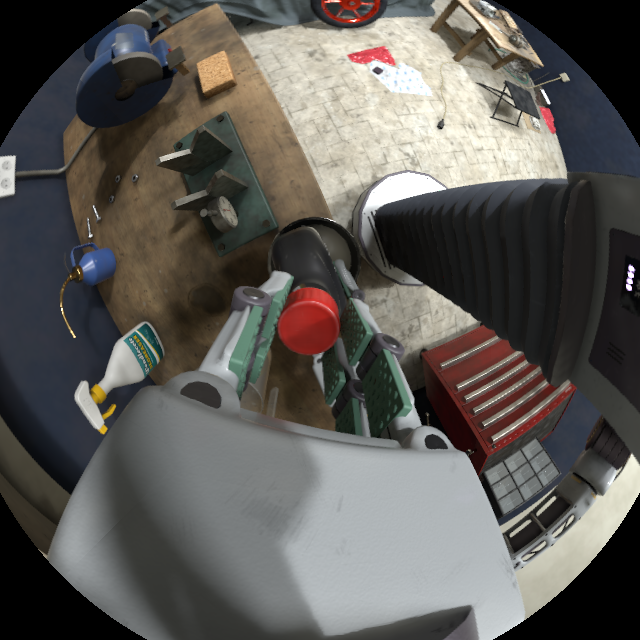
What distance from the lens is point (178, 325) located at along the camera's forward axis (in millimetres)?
424

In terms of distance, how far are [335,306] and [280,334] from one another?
39 mm

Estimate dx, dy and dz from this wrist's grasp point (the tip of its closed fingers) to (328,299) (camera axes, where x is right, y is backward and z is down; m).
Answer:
(0.013, -0.005, -0.021)

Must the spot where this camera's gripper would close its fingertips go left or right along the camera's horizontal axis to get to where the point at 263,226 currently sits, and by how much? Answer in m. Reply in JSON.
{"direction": "left", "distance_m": 0.086}

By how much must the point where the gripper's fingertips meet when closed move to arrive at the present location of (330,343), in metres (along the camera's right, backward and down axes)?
(0.014, -0.006, 0.006)

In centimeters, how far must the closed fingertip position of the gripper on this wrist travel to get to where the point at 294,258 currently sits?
8.8

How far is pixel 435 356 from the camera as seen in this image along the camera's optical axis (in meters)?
1.286

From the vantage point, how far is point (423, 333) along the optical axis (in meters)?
1.455

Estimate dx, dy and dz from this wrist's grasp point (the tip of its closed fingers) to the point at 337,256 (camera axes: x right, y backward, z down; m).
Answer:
(0.037, -0.235, -0.117)

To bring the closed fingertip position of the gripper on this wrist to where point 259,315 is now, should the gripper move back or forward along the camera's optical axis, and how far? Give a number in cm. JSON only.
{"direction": "back", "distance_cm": 5.5}

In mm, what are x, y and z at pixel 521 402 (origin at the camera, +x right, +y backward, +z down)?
(963, -677, 394)

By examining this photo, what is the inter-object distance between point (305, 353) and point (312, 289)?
4.1 cm

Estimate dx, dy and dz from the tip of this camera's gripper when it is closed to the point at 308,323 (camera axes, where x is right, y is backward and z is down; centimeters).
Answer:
(0.1, 0.0, -0.6)

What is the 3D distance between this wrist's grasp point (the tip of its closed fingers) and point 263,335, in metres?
0.037

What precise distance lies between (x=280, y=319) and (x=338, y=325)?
34 mm

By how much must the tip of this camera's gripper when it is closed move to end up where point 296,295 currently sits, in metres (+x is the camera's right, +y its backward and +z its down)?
(-0.007, -0.003, -0.023)

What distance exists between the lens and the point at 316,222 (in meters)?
0.330

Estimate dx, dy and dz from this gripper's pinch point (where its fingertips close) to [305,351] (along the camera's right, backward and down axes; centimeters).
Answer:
(-0.2, -0.9, 1.2)

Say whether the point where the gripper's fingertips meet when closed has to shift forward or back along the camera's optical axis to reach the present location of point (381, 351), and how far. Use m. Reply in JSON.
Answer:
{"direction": "back", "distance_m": 0.040}

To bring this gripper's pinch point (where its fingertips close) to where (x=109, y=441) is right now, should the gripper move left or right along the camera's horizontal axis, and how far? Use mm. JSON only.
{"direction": "left", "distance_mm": 23}
